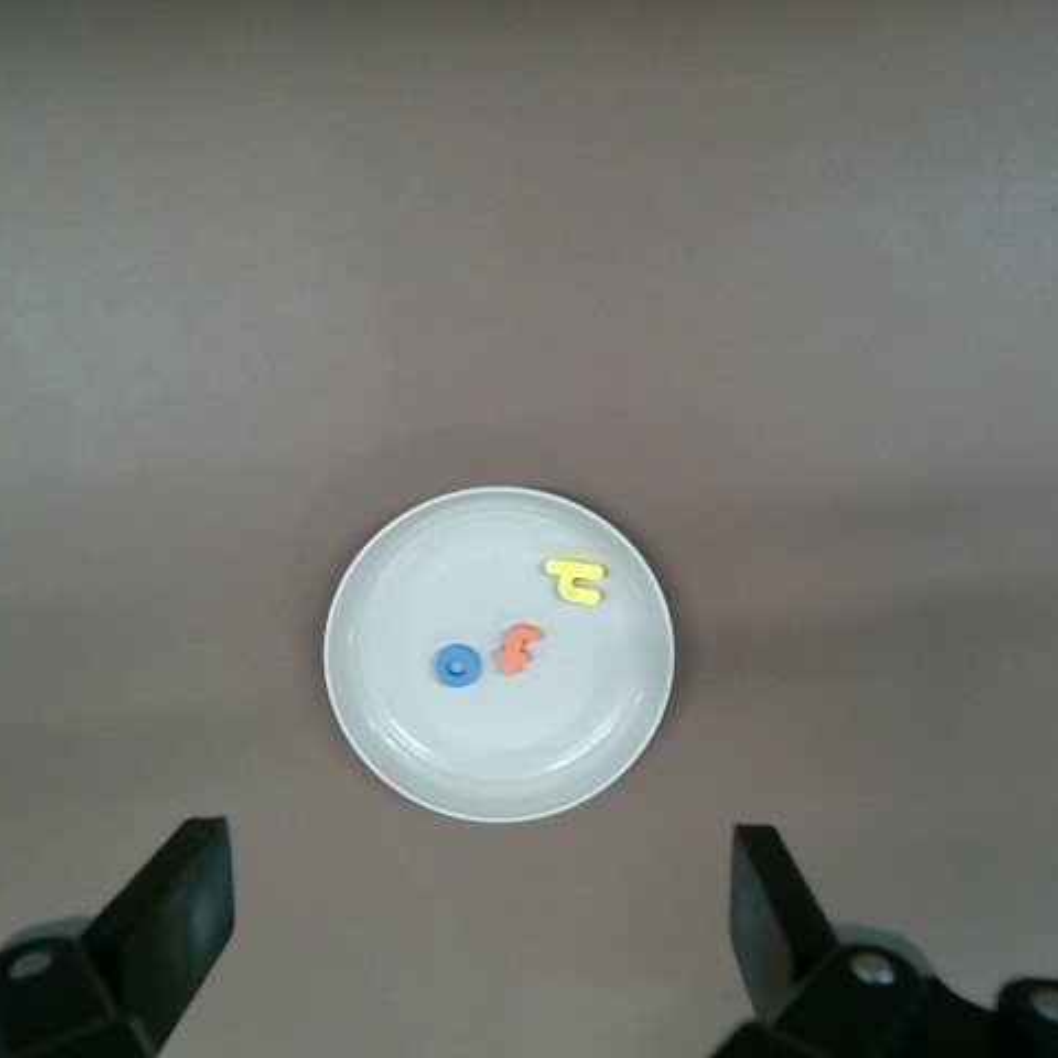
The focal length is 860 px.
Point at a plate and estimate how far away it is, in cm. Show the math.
Pixel: (499, 633)
Edges: (325, 654), (673, 654)
Span in the image = 673 - 325 = 348 px
Actual span ~ 19.8 cm
Depth = focal length * actual span / span in the image = 860 * 19.8 / 348 = 48.9 cm
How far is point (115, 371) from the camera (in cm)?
47.6
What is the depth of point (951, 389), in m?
0.484
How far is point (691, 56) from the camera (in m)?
0.453
